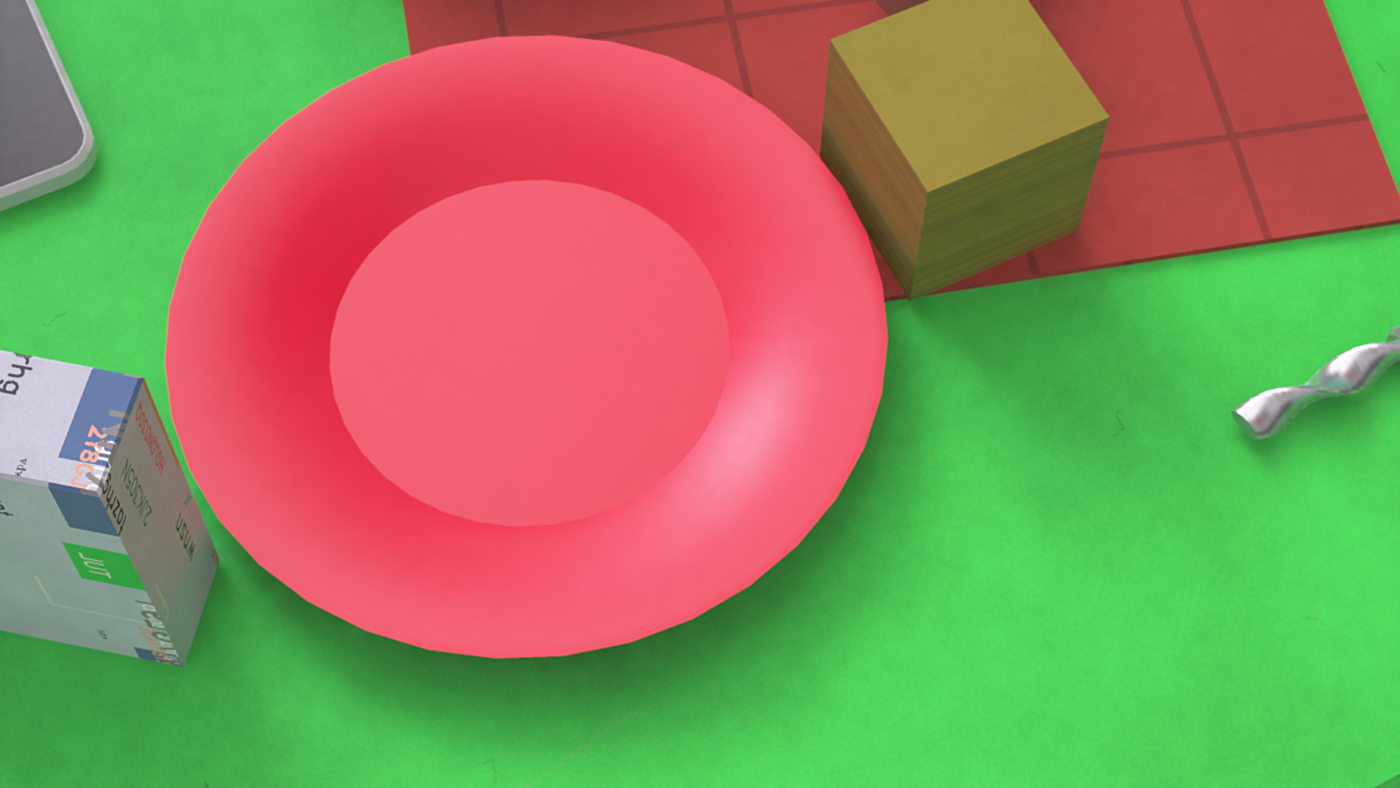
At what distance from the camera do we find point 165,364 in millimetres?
538

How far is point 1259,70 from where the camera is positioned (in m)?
0.60

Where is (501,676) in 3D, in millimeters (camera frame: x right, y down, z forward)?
(-44, 63, 519)

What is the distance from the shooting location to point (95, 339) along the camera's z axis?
560mm

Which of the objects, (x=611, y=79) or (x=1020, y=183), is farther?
(x=611, y=79)

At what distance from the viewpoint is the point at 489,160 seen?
57.5 centimetres

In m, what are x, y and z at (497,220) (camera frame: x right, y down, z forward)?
(-0.050, -0.043, 0.570)

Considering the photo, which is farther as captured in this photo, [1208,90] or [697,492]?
[1208,90]

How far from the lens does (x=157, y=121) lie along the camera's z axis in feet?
1.94

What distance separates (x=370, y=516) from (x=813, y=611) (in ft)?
0.34

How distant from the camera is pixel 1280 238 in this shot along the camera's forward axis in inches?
22.62

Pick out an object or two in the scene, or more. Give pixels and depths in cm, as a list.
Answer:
- plate [526,346]: 55.3 cm

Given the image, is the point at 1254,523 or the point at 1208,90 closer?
the point at 1254,523

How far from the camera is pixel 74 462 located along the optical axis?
0.45 meters

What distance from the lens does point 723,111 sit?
1.885 feet

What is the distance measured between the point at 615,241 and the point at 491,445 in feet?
0.21

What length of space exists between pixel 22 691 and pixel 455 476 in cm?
10.7

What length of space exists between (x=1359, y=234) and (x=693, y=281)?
0.17 metres
